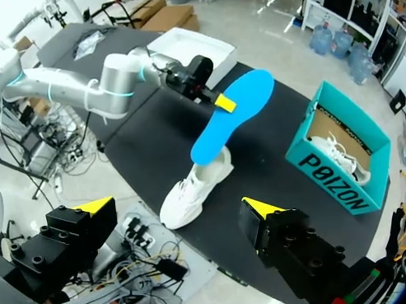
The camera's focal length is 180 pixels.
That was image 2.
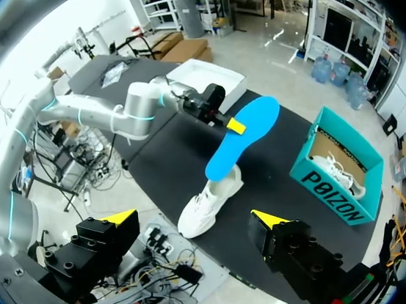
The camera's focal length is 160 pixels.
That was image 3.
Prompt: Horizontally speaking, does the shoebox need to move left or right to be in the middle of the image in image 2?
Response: left

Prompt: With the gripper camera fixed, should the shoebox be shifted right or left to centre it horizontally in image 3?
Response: left

